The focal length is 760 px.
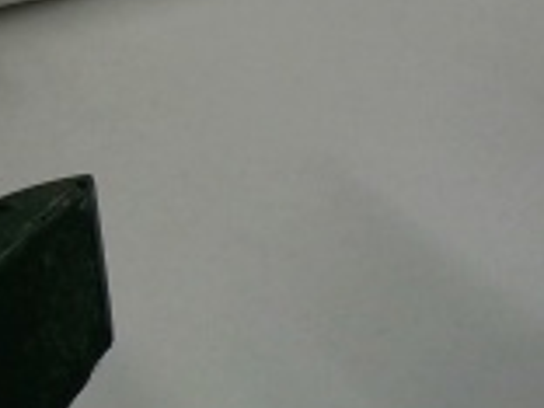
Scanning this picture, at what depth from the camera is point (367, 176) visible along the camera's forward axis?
0.509ft

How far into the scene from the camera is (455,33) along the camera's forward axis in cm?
16.8

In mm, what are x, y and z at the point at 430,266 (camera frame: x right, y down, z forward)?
(30, 12, 142)

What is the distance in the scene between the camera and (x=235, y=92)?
0.176 m

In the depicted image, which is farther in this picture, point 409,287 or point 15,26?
point 15,26

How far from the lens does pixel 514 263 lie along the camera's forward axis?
13.7cm

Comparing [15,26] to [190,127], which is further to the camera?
[15,26]

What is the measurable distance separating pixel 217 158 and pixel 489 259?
63 millimetres

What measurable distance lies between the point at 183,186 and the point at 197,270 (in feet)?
0.067

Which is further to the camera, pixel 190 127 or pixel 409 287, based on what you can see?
pixel 190 127

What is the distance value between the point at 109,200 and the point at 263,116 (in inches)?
1.46

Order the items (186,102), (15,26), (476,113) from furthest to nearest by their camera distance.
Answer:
(15,26) > (186,102) > (476,113)

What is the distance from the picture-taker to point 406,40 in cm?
17.0

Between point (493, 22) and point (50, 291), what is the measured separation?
0.122 meters

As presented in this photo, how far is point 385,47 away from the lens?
0.171 metres

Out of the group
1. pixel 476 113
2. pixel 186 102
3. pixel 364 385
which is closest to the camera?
pixel 364 385

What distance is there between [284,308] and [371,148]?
0.038 m

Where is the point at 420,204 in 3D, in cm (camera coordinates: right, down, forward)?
(3.0, 0.0, 14.9)

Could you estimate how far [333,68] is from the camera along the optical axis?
172 mm

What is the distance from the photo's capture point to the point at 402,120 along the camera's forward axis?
0.160m

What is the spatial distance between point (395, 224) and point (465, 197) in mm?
15

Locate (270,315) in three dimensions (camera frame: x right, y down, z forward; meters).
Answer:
(0.000, 0.021, 0.146)

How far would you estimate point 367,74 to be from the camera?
0.552ft
